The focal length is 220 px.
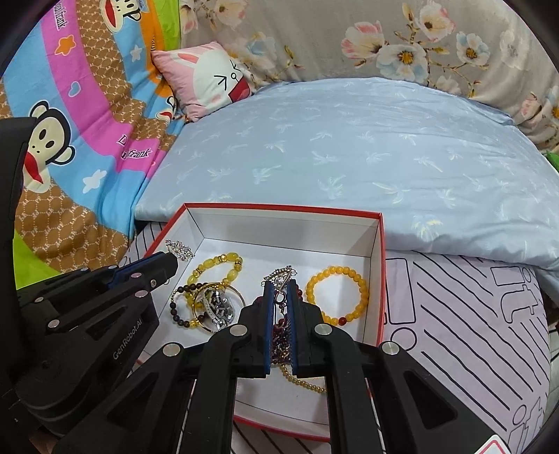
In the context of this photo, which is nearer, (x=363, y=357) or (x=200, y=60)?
(x=363, y=357)

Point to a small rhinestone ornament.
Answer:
(180, 250)

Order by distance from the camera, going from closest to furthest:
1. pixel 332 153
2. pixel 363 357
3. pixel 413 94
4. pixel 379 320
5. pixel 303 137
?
pixel 363 357 < pixel 379 320 < pixel 332 153 < pixel 303 137 < pixel 413 94

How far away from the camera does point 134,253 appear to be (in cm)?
30.5

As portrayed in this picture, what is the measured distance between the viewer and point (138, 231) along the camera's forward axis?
0.356 m

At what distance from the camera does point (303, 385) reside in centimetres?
15.0

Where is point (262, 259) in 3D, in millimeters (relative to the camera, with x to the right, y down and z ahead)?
(-22, 29, 253)

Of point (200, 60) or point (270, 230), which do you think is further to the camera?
point (200, 60)

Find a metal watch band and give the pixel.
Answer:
[218,306]

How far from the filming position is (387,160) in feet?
0.973

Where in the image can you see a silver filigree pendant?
(281, 274)

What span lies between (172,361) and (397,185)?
29.1cm

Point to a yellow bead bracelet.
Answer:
[337, 295]

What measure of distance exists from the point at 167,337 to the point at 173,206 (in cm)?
19.4

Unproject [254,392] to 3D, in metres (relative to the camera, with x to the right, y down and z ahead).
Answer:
(-0.023, 0.138, 0.152)

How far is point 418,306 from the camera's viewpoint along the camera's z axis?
6.91 inches

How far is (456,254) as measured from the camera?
19.3 cm

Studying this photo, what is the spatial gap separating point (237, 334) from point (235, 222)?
0.186 meters

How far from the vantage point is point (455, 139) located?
1.089 feet

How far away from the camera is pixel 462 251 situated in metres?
0.186

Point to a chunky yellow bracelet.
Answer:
(217, 269)

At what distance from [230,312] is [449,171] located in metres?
0.371
